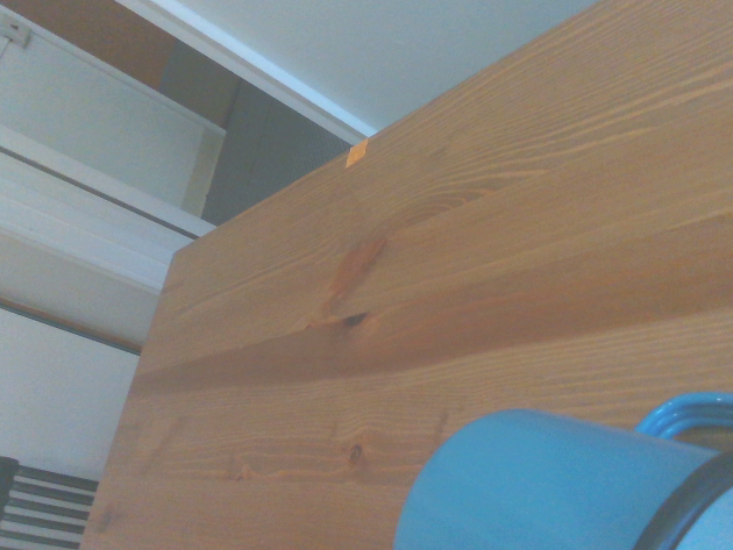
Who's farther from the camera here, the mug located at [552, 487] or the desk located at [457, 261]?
desk
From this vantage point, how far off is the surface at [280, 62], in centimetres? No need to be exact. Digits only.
89
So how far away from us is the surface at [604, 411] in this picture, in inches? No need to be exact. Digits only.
9
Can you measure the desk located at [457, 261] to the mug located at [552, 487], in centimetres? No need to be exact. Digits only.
19
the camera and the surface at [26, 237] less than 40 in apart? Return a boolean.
False
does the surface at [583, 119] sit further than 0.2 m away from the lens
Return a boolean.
True
